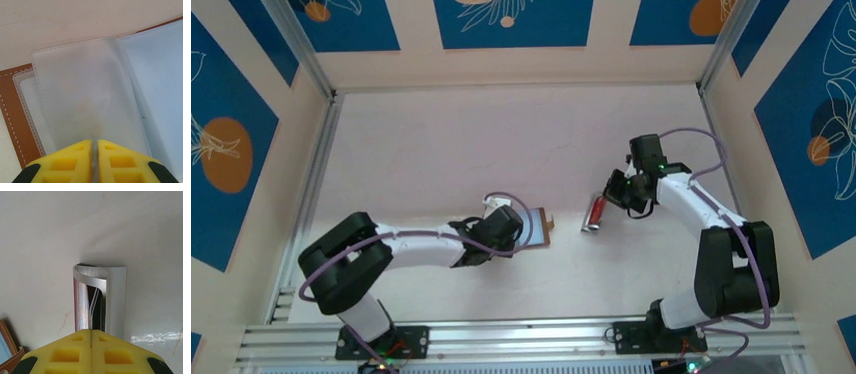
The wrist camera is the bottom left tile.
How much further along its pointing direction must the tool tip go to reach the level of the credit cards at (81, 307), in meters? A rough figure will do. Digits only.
0.05
